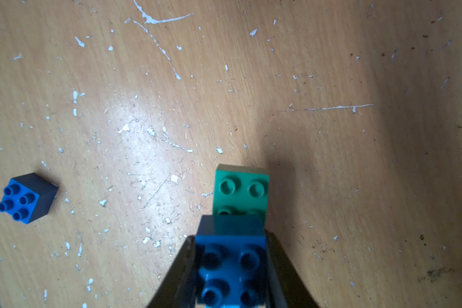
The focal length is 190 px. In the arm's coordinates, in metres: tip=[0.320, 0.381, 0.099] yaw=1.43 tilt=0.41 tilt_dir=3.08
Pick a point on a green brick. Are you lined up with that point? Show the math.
Green brick: at (240, 190)
Going straight down, the gripper lands at: (224, 245)
Gap right in the picture ~ 0.008 m
Gap up in the picture ~ 0.022 m
Picture right, in the arm's axes = (cos(yaw), sin(yaw)) = (cos(1.43), sin(1.43)) = (0.140, 0.990)
Picture up, in the arm's axes = (-sin(yaw), cos(yaw)) = (-0.990, 0.140)
Move = gap right * picture right + gap up * picture up = 0.008 * (0.140, 0.990) + 0.022 * (-0.990, 0.140) = (-0.021, 0.011) m
Target = tip + move = (0.320, 0.381) + (-0.021, 0.011) = (0.299, 0.392) m
Length of the move = sqrt((-0.021)**2 + 0.011**2) = 0.024 m
Lined up (within 0.02 m)? 0.024 >= 0.02, so no
